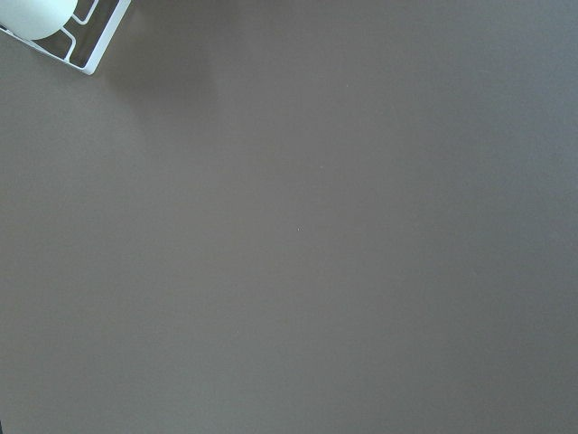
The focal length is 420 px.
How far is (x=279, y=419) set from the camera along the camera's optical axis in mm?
387

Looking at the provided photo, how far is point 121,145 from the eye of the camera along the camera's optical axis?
42.7 cm

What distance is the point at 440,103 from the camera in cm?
39.4

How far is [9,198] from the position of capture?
0.438m

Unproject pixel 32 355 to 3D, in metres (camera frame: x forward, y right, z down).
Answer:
(0.421, -0.259, 0.137)

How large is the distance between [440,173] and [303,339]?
199 mm

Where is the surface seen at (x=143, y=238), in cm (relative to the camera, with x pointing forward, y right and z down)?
(41.7, -14.5, 1.9)

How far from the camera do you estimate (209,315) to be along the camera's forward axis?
403mm

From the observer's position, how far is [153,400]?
40.2 centimetres

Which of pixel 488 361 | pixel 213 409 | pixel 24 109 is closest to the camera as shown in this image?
pixel 488 361

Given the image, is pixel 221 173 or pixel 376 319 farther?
pixel 221 173

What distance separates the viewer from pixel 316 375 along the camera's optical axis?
0.387m

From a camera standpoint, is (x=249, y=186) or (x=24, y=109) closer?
(x=249, y=186)

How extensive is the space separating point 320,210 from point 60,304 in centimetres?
27.7

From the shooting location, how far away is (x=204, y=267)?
407 mm

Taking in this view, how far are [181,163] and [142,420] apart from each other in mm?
252

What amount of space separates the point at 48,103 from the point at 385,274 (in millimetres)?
387

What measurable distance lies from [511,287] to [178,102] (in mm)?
361

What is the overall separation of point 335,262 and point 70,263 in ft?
0.871

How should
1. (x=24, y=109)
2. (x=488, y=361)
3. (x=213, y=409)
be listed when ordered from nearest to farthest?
(x=488, y=361)
(x=213, y=409)
(x=24, y=109)

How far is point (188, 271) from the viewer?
40.9 centimetres

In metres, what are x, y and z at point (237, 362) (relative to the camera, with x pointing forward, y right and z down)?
(0.396, -0.049, 0.134)

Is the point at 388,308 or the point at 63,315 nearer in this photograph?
the point at 388,308
